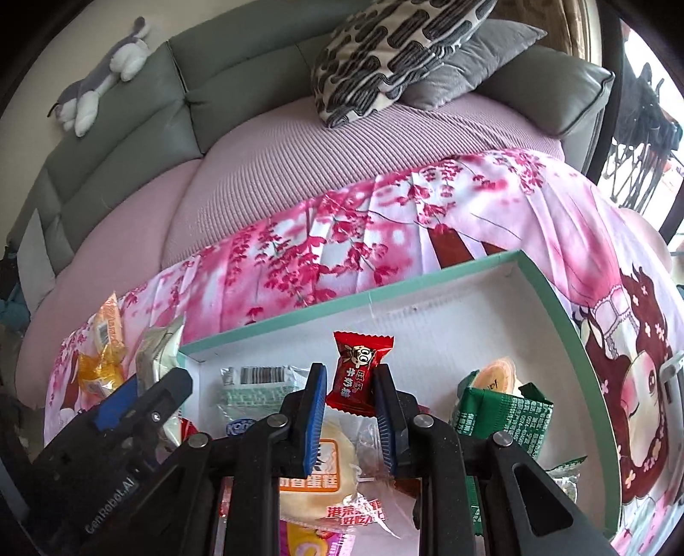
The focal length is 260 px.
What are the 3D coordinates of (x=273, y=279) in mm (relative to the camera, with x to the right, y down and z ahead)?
(-67, -21, 233)

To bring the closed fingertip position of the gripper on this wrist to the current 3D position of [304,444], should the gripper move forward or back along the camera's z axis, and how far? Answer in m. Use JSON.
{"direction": "back", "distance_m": 0.058}

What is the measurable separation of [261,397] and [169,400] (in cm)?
6.0

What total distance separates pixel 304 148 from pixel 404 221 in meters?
0.232

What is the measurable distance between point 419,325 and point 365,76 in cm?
39.9

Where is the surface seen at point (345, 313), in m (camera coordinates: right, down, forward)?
(-0.001, 0.008, 0.186)

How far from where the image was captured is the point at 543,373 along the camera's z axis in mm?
138

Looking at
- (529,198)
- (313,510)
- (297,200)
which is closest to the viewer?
(313,510)

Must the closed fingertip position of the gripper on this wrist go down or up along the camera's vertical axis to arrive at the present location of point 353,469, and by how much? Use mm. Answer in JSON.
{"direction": "down", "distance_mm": 39}

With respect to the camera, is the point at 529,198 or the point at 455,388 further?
the point at 529,198

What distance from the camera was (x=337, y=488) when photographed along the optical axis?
93 mm

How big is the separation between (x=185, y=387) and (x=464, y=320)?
188 mm

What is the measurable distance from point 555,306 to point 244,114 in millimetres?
853

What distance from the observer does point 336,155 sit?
329 mm

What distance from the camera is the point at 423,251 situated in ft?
0.711

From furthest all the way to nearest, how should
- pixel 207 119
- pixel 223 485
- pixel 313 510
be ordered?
pixel 207 119 → pixel 313 510 → pixel 223 485

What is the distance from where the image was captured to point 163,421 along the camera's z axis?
9.9cm

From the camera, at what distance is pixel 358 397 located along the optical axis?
11.1 centimetres

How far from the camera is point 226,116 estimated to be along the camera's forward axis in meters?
0.591

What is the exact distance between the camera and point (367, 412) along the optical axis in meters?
0.110

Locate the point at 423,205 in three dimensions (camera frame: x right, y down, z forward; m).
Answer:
(0.078, -0.098, 0.246)

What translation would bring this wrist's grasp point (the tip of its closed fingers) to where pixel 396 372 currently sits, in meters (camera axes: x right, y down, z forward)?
(0.032, 0.011, 0.039)

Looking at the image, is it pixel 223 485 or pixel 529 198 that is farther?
pixel 529 198

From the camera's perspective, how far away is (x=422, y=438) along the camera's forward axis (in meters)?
0.070

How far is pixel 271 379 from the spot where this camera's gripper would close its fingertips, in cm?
5.8

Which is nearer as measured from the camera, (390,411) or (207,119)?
(390,411)

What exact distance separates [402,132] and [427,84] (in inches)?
5.08
